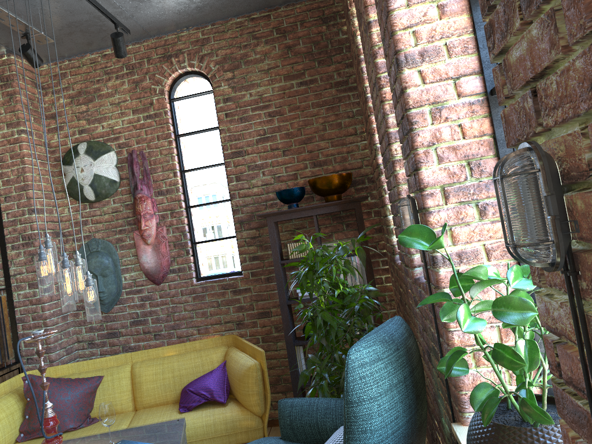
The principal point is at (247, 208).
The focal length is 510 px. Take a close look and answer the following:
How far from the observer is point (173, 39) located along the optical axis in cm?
428

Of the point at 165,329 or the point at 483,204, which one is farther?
the point at 165,329

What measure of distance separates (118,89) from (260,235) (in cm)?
174

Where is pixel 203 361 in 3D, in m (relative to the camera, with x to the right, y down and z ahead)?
(-0.33, 1.17, 3.92)

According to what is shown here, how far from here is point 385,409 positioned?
5.61 feet

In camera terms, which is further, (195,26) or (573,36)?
(195,26)

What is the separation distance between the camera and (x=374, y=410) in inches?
66.1

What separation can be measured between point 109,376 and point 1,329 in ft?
3.02

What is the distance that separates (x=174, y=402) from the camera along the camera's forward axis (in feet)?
12.6

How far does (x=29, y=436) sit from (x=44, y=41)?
2.81 metres

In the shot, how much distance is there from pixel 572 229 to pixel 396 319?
1.56 m

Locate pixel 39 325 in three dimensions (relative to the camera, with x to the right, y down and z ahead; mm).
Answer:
(-1655, 931, 4058)

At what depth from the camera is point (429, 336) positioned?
2075 mm

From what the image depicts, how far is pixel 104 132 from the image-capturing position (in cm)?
438

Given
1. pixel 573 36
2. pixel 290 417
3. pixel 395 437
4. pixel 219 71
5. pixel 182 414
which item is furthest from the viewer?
pixel 219 71

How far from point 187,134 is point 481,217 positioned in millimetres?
3099

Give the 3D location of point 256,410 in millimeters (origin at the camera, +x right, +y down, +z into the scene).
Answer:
(65, 1325, 3343)

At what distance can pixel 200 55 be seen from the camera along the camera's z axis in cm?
423

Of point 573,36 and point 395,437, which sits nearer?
point 573,36

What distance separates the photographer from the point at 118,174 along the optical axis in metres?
4.28

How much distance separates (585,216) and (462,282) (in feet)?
2.22

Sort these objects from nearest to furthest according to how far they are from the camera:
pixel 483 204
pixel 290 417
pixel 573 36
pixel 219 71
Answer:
1. pixel 573 36
2. pixel 483 204
3. pixel 290 417
4. pixel 219 71

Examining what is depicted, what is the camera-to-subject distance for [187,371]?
3.87 meters
